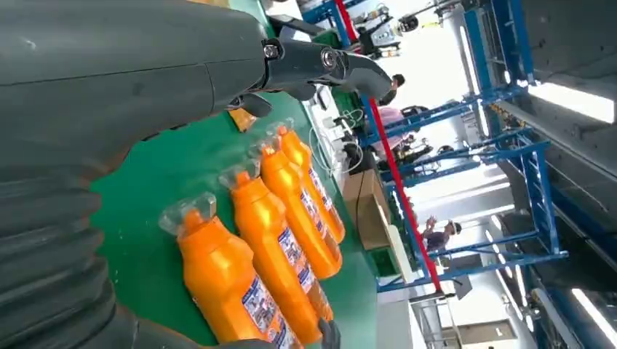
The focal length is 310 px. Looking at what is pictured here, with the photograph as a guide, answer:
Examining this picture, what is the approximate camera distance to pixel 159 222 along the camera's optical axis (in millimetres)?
316

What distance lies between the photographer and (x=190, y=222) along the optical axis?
1.027ft

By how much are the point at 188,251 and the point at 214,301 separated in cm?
5.5

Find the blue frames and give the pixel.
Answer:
[524, 145]

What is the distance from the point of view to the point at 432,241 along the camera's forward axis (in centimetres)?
340.5

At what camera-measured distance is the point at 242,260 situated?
12.83 inches

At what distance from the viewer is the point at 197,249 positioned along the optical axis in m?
0.310

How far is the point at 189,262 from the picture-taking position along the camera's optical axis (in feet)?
1.020

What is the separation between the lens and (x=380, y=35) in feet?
10.125

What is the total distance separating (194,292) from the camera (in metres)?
0.311

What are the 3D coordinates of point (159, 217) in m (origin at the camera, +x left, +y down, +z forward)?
(0.160, 0.042, 0.323)

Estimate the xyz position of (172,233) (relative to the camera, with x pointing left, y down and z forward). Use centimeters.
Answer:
(14.5, 5.9, 31.9)
